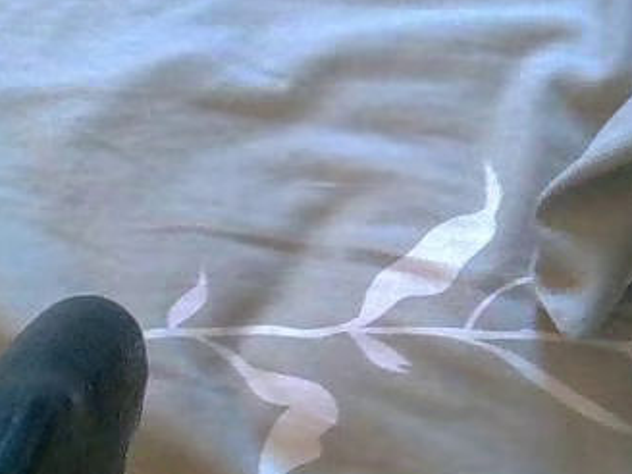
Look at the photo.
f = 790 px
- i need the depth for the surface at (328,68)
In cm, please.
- 28.9 cm.
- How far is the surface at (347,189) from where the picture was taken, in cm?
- 27.5 cm.
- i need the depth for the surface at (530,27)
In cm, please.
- 29.2 cm.
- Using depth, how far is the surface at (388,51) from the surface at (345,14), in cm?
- 2.2 cm.
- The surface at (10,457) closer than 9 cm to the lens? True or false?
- True.
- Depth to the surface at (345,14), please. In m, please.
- 0.296 m.
